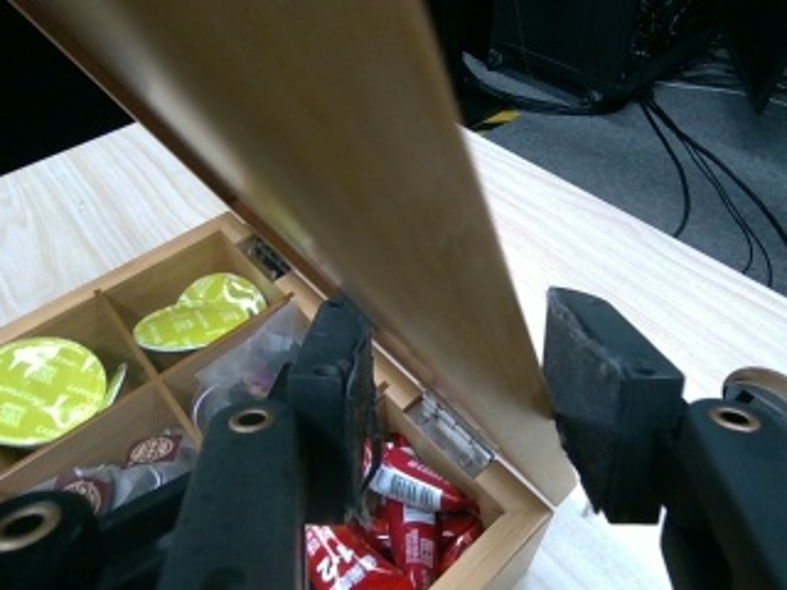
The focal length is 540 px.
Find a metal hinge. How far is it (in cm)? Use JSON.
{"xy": [441, 424], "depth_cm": 21.0}
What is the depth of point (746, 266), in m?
1.233
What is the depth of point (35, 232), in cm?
41.1
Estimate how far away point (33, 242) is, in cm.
40.4
